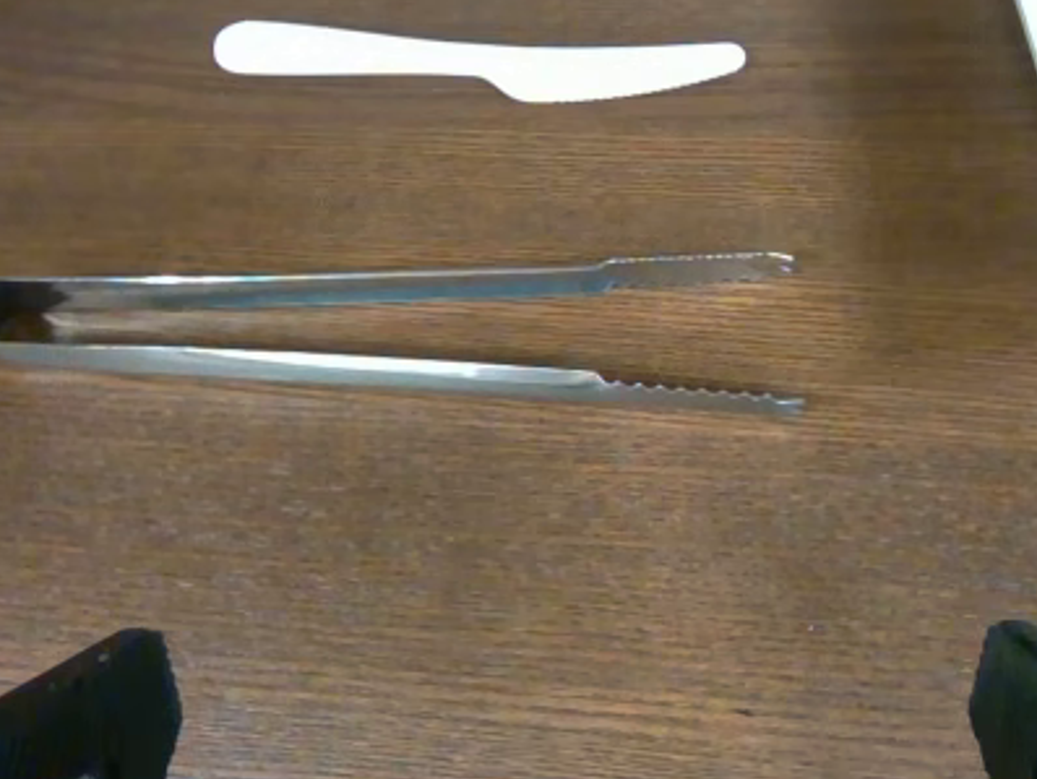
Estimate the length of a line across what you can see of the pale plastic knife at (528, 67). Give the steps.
True size ≈ 17.1 cm
Endpoints: (214, 53), (719, 76)
Size in the image = √((719 - 214)² + (76 - 53)²) = 506 px
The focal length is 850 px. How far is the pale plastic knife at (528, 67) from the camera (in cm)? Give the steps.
Distance = focal length × true size / size in the image = 850 × 17.1 / 506 = 28.7 cm
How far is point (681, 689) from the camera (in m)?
0.182
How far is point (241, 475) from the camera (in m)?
0.216
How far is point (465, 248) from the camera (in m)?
0.240
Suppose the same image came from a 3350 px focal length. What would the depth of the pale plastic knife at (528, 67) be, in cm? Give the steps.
Distance = focal length × true size / size in the image = 3350 × 17.1 / 506 = 113.2 cm
